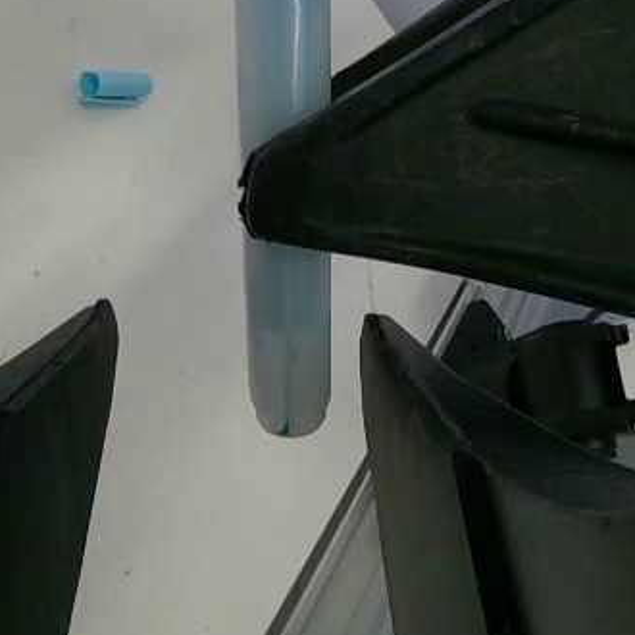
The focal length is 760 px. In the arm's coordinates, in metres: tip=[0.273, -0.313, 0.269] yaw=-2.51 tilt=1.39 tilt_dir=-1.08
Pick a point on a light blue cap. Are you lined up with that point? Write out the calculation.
Light blue cap: pixel (124, 89)
Where the gripper would land if it went straight down: (238, 327)
Offset right in the picture ≈ 0.072 m (as if seen from straight overhead; perspective puts the point's pixel left of the landing spot)
Offset up in the picture ≈ 0.227 m
Picture right, in the arm's axes = (cos(yaw), sin(yaw)) = (cos(-2.51), sin(-2.51)) = (-0.807, -0.590)
Picture up, in the arm's axes = (-sin(yaw), cos(yaw)) = (0.590, -0.807)
Move = offset right · picture right + offset up · picture up = 0.072 · (-0.807, -0.590) + 0.227 · (0.590, -0.807) = (0.076, -0.226) m
Target = tip + move = (0.273, -0.313) + (0.076, -0.226) = (0.349, -0.539) m
Length of the move = √(0.076² + (-0.226)²) = 0.238 m
Lined up (within 0.02 m)? 0.238 ≥ 0.02, so no
